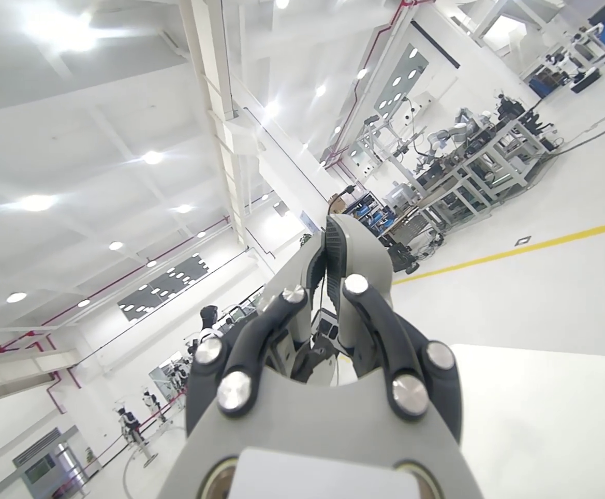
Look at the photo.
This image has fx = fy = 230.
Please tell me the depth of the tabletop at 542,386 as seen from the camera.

about 390 millimeters

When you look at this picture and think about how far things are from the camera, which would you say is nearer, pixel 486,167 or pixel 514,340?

pixel 514,340

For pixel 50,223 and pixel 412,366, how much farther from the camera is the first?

about 4281 millimeters

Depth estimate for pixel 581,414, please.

about 320 millimeters

